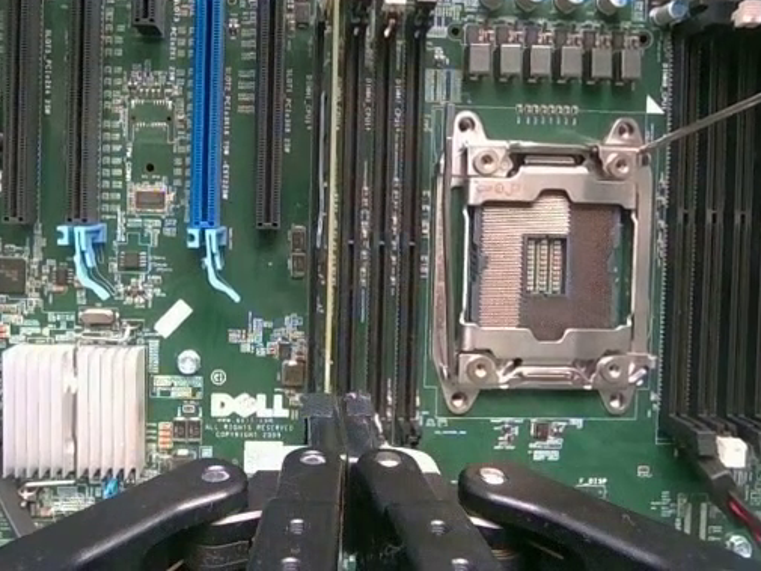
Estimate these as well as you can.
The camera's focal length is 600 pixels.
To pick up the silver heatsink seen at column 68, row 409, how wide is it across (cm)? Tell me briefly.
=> I'd say 4.5 cm.
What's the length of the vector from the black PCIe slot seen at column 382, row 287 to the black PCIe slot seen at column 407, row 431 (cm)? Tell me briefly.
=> Somewhere around 4.8 cm.
